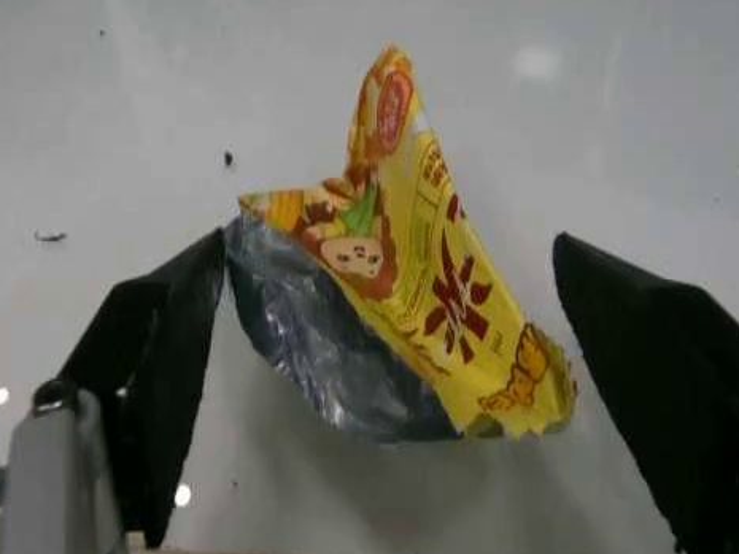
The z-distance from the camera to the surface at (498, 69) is 21.3 cm.
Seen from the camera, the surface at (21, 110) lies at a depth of 22.9 cm.
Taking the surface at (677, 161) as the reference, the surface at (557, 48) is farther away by 5.0 cm.
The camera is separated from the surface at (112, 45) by 26.4 cm.
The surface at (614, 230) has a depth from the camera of 15.3 cm.
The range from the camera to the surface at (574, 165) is 17.2 cm.
